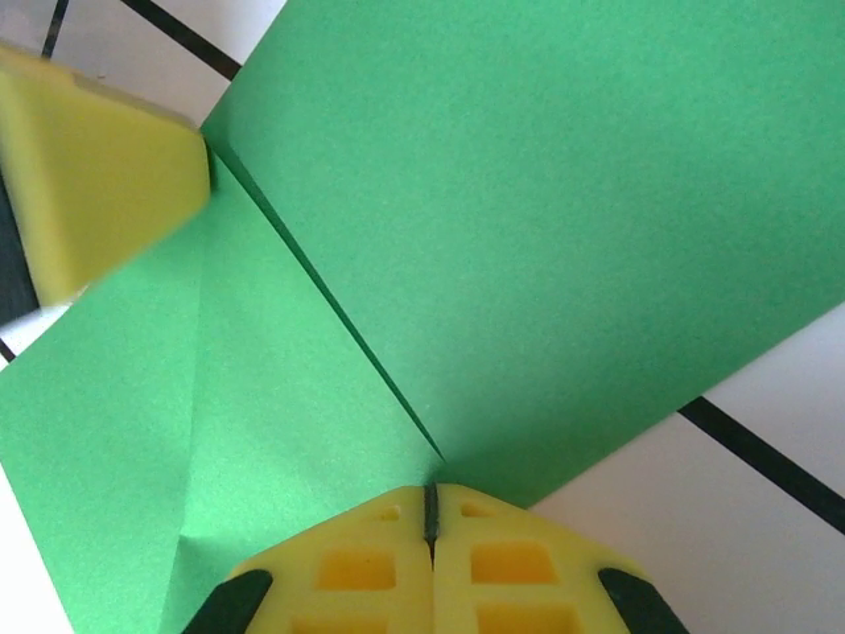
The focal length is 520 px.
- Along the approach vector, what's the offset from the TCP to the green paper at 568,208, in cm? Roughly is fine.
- 1 centimetre
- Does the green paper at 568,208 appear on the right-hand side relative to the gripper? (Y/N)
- Y
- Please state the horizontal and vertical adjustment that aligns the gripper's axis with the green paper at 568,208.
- 0.8 inches to the right, 2.1 inches up
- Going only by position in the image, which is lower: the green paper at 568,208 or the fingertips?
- the fingertips
